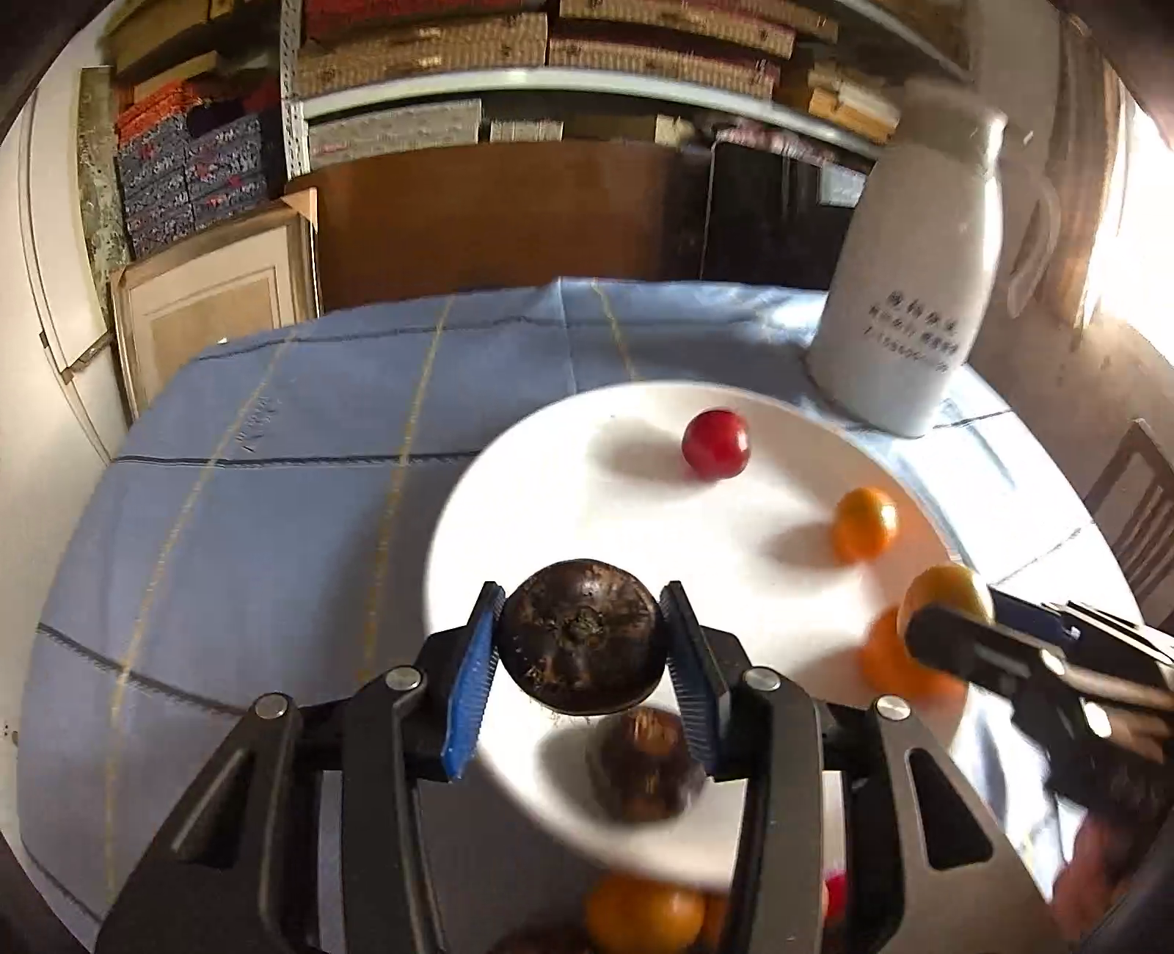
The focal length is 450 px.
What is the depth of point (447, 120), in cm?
71.5
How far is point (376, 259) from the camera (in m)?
0.830
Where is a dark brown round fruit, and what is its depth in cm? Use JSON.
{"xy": [580, 634], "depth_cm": 9.8}
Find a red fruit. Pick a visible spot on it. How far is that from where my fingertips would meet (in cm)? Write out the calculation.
Where the fingertips would meet: pixel (579, 600), depth ≈ 13.1 cm
Red fruit: pixel (715, 445), depth ≈ 22.8 cm
Ahead = object depth − fingertip depth = 22.8 − 13.1 = 9.7 cm
Right of the fingertips ≈ 7.1 cm
Down from the fingertips ≈ -5.4 cm
Total distance = √(ahead² + right² + down²) = √(9.7² + 7.1² + (-5.4)²) = 13.2 cm
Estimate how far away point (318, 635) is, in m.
0.173
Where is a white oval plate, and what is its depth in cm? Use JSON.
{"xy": [593, 478], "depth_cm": 23.9}
